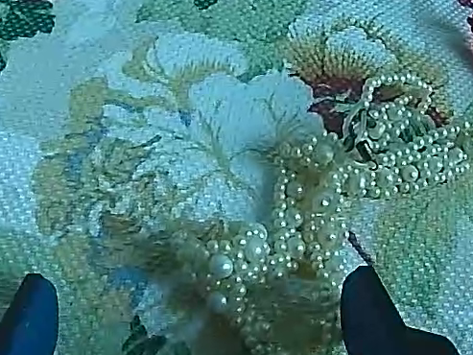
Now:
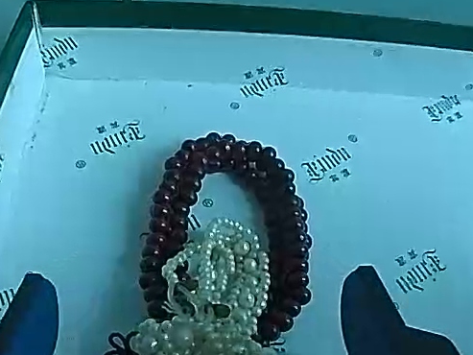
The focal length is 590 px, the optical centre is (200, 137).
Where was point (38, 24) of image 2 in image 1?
out of view
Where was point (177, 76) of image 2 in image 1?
out of view
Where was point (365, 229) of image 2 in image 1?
out of view
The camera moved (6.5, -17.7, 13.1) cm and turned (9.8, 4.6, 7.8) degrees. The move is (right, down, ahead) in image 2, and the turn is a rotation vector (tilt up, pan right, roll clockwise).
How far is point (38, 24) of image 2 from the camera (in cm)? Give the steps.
Same point in image 1: out of view, so can't triangulate
Depth by eye ≈ 20.0 cm
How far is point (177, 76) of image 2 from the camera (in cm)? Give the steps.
Same point in image 1: out of view, so can't triangulate
Depth by eye ≈ 21.4 cm
